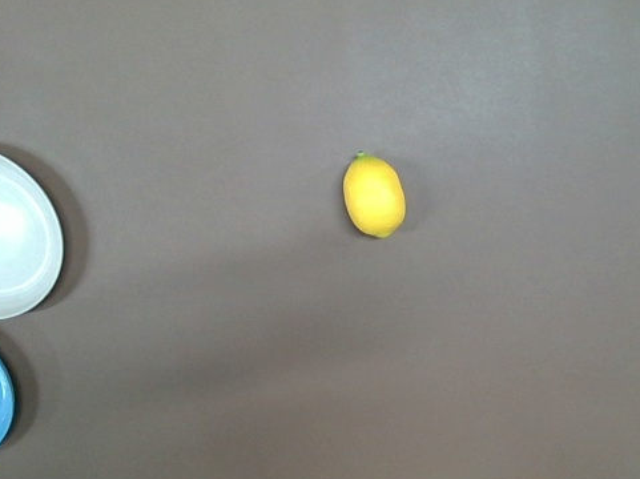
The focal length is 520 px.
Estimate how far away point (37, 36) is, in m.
0.539
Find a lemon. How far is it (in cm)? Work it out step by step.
Position in the image: (373, 192)
Edge pixels: (374, 157), (374, 236)
Size in pixels = 236 − 157 = 79 px
Actual size ≈ 8.1 cm
Distance from the camera = focal length × actual size / size in pixels = 520 × 8.1 / 79 = 53.3 cm
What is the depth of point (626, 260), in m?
0.593
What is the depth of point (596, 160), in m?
0.565
